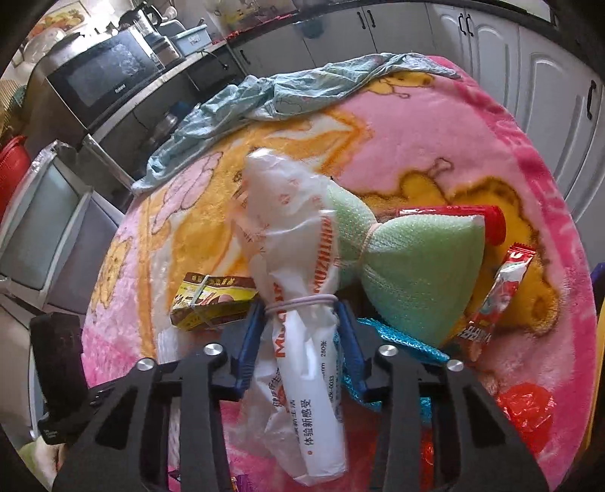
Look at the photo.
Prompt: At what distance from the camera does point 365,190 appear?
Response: roughly 21.5 centimetres

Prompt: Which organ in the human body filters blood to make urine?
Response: The kidneys filter blood to make urine.

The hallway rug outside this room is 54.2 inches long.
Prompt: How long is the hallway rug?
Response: The hallway rug is 54.2 inches long.

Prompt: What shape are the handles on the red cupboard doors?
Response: The cupboard doors are white; their handles are curved.

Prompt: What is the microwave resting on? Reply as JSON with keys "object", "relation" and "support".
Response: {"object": "microwave", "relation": "on", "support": "counter"}

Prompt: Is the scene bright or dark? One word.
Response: Bright

